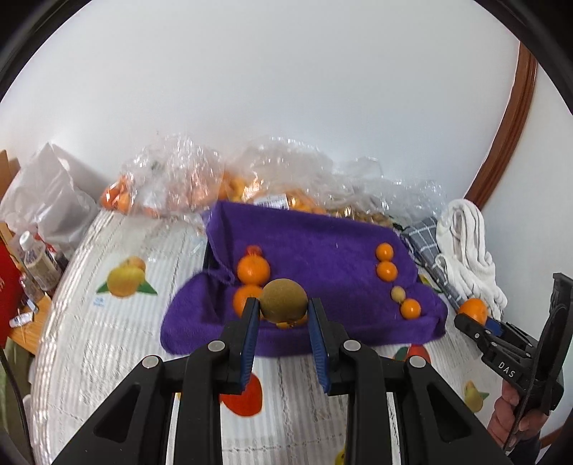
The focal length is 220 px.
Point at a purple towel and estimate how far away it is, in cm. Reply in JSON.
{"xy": [327, 254], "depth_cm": 34.7}
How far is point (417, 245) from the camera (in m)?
0.396
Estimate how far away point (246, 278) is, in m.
0.253
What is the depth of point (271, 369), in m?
0.204
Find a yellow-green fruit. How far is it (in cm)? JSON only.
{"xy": [124, 280], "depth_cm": 22.5}
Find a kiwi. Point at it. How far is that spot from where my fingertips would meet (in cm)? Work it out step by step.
Where the fingertips would meet: pixel (282, 305), depth: about 13.1 cm
Kiwi: pixel (283, 299), depth: about 11.7 cm
Forward = object depth - fingertip depth = 11.7 - 13.1 = -1.4 cm
Right of the fingertips: about 0.0 cm
Down from the fingertips: about -0.7 cm
Straight-line distance = sqrt(forward^2 + right^2 + down^2) = sqrt((-1.4)^2 + 0.0^2 + (-0.7)^2) = 1.6 cm
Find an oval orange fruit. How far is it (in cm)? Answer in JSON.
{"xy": [468, 306], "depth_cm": 17.7}
